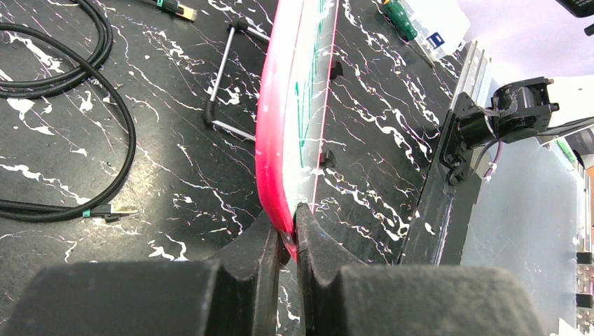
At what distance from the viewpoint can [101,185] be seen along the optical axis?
0.27 metres

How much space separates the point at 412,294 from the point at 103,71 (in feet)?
1.15

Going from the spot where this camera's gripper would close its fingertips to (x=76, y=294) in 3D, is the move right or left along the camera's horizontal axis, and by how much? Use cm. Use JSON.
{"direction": "left", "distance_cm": 2.0}

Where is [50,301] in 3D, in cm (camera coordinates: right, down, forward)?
(-2.5, 1.3, 3.1)

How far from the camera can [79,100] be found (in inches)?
11.05

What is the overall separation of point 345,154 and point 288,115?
348 mm

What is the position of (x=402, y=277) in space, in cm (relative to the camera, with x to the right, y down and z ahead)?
(1.2, 1.1, 3.2)

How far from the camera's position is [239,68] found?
0.38 metres

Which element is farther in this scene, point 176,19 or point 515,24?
point 515,24

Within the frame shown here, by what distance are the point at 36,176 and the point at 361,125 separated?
1.280ft

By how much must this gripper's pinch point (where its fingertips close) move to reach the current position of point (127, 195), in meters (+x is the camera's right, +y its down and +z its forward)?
(-0.152, 0.005, 0.133)

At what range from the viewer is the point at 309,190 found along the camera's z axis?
378mm

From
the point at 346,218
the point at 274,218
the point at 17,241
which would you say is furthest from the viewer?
the point at 346,218

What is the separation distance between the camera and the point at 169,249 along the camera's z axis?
289mm

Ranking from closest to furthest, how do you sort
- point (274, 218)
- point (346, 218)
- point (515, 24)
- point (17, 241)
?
1. point (274, 218)
2. point (17, 241)
3. point (346, 218)
4. point (515, 24)

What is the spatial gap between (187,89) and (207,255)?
0.593 feet

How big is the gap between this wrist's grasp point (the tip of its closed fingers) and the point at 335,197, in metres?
0.26

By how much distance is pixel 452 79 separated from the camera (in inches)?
24.88

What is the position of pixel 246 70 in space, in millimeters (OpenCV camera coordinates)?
(-56, -127, 381)

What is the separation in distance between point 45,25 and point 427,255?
21.59 inches

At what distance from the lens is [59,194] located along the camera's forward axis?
256mm

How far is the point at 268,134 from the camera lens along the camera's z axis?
0.295ft

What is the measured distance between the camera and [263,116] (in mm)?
90

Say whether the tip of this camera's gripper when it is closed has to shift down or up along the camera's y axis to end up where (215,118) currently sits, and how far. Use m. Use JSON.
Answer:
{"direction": "up", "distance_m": 0.077}

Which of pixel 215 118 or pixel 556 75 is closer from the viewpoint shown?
pixel 215 118

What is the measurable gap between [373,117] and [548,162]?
619 mm
